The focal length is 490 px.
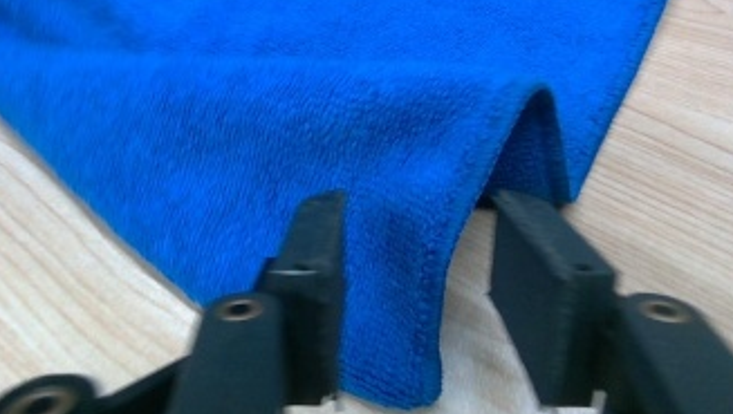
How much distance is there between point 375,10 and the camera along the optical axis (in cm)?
20.4

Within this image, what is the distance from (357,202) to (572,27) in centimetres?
12.3

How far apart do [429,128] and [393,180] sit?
0.58 inches

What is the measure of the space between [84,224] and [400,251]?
0.401ft

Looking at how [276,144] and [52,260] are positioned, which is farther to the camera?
[52,260]

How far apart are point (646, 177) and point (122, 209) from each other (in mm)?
171

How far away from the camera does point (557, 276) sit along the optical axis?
7.1cm

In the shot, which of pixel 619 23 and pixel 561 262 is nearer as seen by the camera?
pixel 561 262

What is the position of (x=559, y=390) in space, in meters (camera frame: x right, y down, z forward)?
(0.030, 0.028, 0.074)

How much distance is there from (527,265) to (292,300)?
0.04 meters

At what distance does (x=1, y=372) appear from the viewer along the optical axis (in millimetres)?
147

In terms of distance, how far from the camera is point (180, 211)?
153mm

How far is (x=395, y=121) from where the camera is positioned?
0.12m

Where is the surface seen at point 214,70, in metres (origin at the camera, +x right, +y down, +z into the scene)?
(-0.049, -0.044, 0.156)

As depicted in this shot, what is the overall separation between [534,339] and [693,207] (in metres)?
0.10

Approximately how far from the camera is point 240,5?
21.7 centimetres

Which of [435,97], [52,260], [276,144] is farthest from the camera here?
[52,260]

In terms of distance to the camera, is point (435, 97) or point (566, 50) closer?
point (435, 97)

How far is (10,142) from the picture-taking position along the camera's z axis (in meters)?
0.20

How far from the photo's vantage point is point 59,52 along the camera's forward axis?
0.18 m

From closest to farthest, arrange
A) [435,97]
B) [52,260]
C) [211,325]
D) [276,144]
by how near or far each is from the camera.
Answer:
[211,325] < [435,97] < [276,144] < [52,260]

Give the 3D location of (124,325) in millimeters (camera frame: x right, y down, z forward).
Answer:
(-73, 36, 150)

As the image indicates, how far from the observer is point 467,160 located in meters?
0.10
